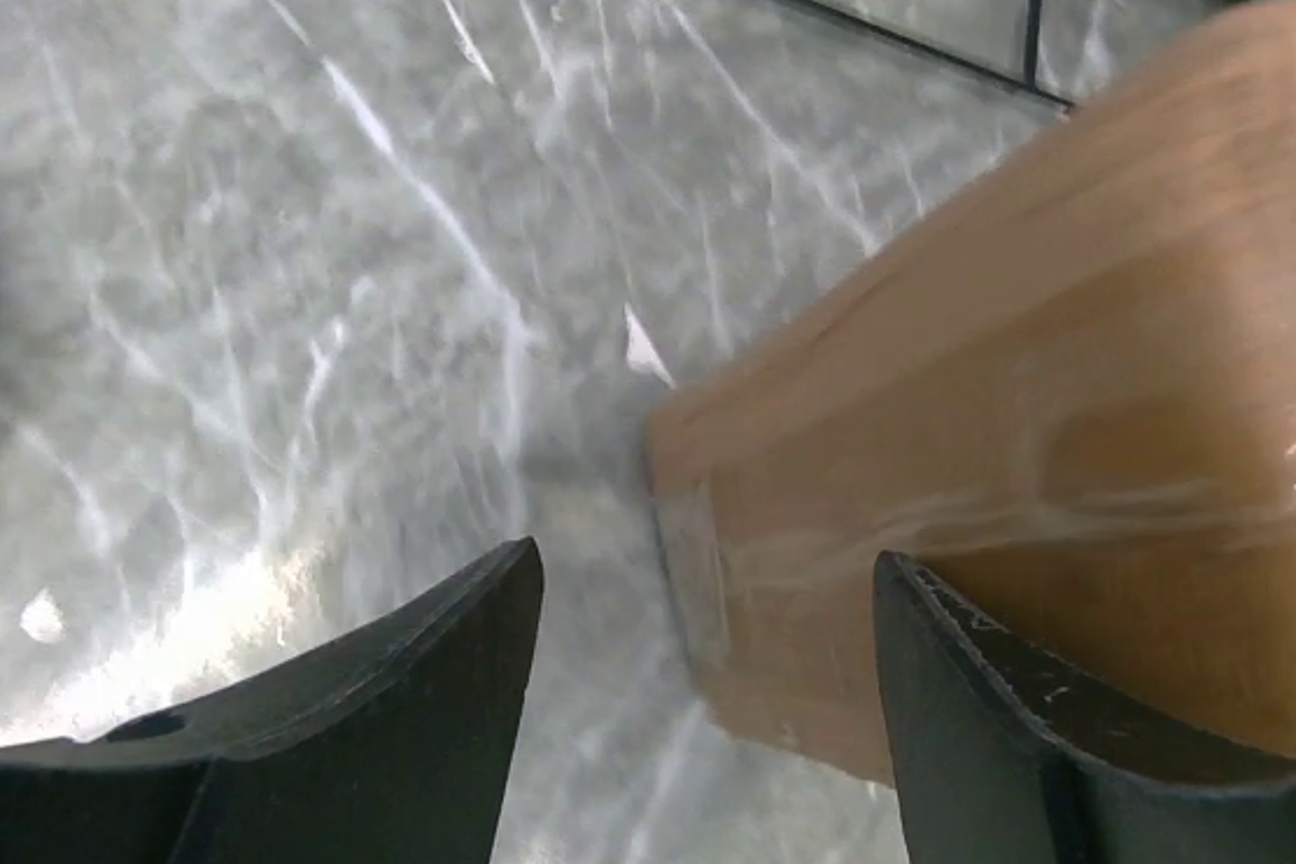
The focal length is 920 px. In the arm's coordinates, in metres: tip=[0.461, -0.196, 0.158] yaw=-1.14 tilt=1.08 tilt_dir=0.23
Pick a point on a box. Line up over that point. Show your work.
Box: pixel (1154, 390)
Spot straight below the gripper: (568, 584)
Gap right in the image ≈ 0.040 m
Gap up in the image ≈ 0.021 m
Image right, in the arm's axes = (cos(yaw), sin(yaw)) = (cos(-1.14), sin(-1.14)) = (0.418, -0.909)
Image up, in the arm's axes = (-sin(yaw), cos(yaw)) = (0.909, 0.418)
Move = gap right · image right + gap up · image up = 0.040 · (0.418, -0.909) + 0.021 · (0.909, 0.418) = (0.036, -0.028) m
Target = tip + move = (0.461, -0.196) + (0.036, -0.028) = (0.497, -0.224) m
Length of the move = √(0.036² + (-0.028)²) = 0.046 m
Lined up before the move (within 0.02 m)? 0.046 ≥ 0.02, so no
